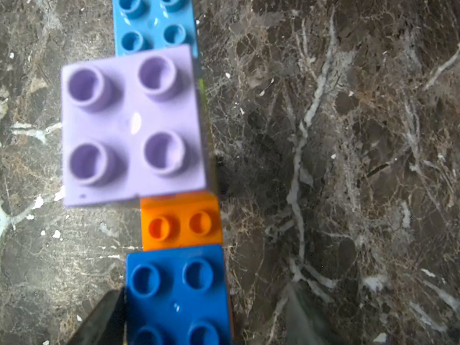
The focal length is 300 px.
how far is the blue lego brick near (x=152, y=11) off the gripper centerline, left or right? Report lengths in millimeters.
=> 17 to the left
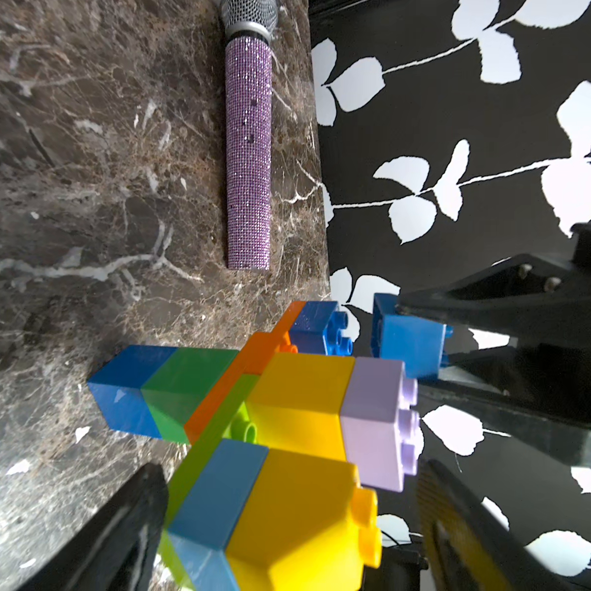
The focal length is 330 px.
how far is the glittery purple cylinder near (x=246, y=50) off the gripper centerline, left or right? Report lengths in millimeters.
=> 32 to the left
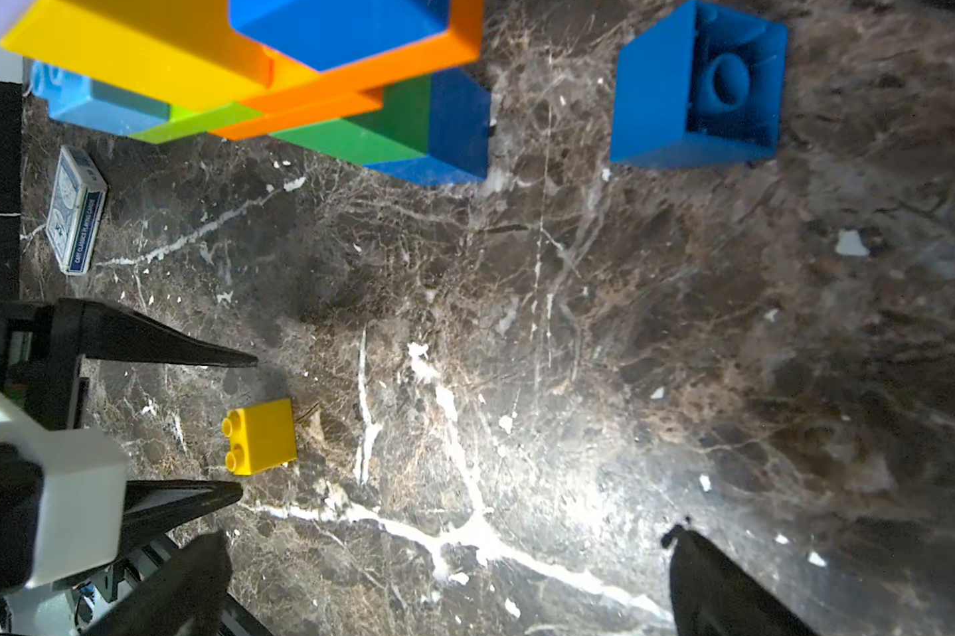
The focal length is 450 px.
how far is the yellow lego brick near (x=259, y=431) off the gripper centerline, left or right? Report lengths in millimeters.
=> 97 to the left
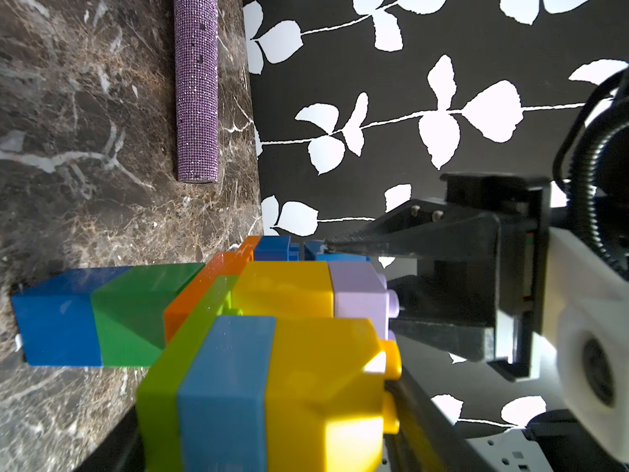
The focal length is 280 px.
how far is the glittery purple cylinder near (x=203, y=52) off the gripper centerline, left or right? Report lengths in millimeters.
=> 66 to the left
